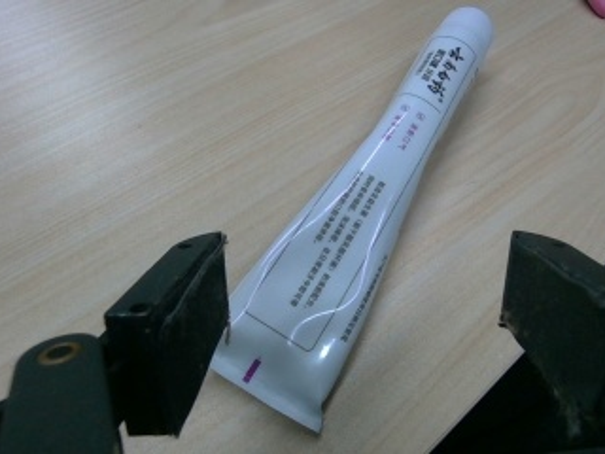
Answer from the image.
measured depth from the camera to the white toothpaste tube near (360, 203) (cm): 14.3
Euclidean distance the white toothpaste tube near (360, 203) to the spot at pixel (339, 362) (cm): 5.3
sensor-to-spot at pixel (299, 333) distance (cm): 12.7
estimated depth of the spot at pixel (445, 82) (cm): 16.8
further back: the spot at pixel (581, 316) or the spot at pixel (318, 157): spot at pixel (318, 157)
